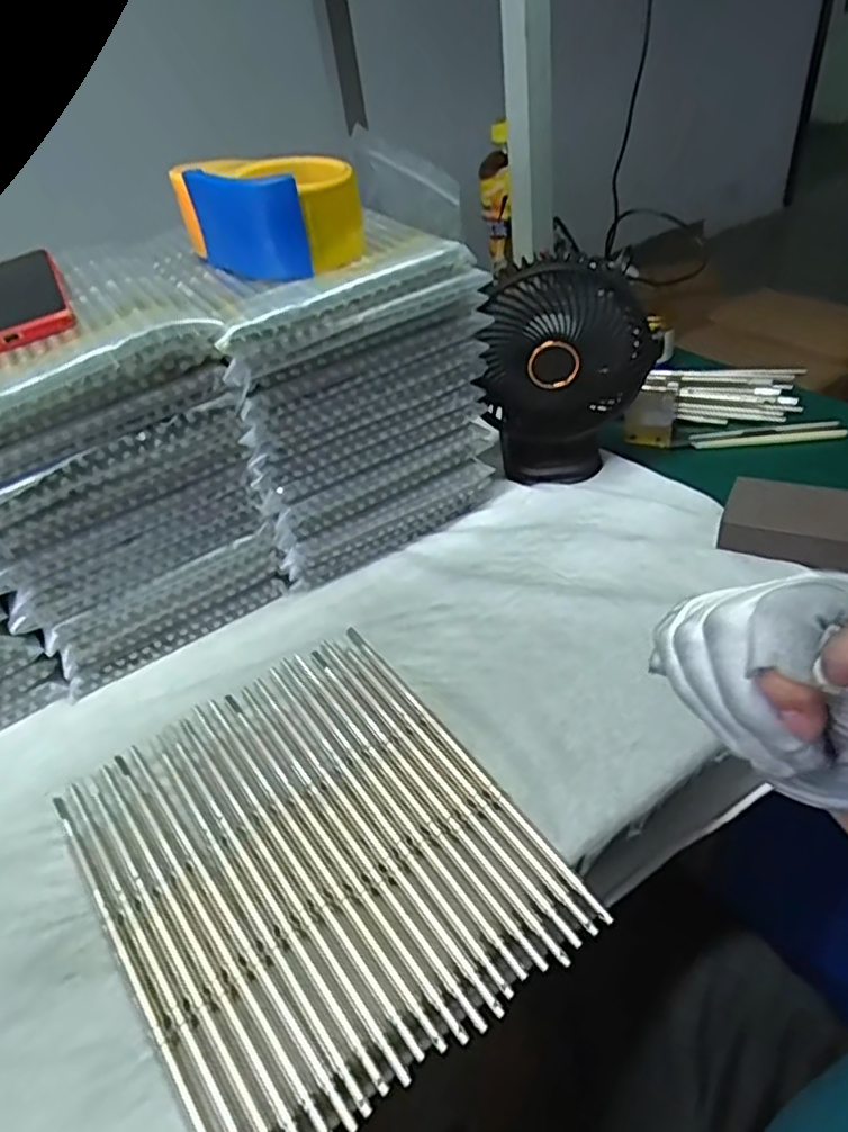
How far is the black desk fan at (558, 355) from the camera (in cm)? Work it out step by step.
Opposite edges: (568, 253), (568, 483)
Actual span ≈ 19.1 cm
Span in the image = 483 - 253 = 230 px
Focal length ≈ 720 px
Depth = focal length · actual span / span in the image = 720 · 19.1 / 230 = 59.8 cm
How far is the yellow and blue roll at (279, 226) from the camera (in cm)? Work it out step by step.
Opposite edges: (183, 222), (363, 213)
Actual span ≈ 12.4 cm
Span in the image = √((363 - 183)² + (222 - 213)²) = 180 px
Depth = focal length · actual span / span in the image = 720 · 12.4 / 180 = 49.6 cm
